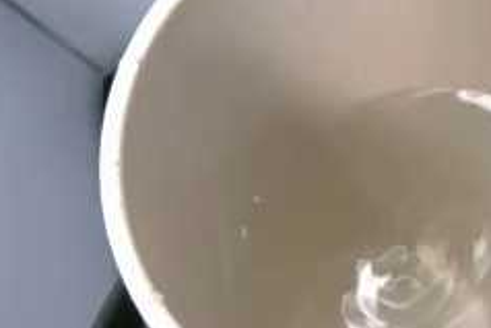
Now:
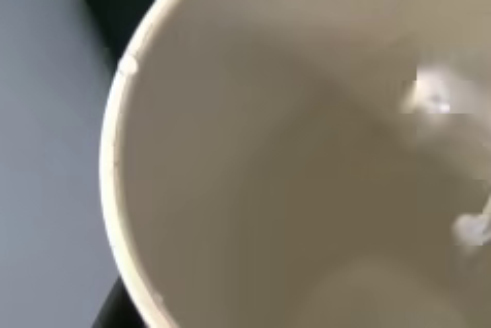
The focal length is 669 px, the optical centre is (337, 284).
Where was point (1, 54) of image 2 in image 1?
[25, 124]
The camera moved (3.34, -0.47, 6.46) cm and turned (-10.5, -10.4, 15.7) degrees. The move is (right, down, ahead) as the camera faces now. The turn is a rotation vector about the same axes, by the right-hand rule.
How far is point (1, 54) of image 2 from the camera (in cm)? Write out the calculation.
Same point in image 1: (25, 124)
Lens distortion: small
With the camera's turn undone = (25, 124) rotated by (10.5, 10.4, -15.7) degrees = (104, 80)
Shift in x = 104 - 1 = 103 px
Pixels from centre = 104 - 337 = -233 px
Depth = (focal length * move right - pixels from centre * move ahead) / shift = (669 * 3.34 - (-233) * 6.46) / 103 = (2234.46 - (-1505.18)) / 103 = 3739.64 / 103 = 36.3 cm
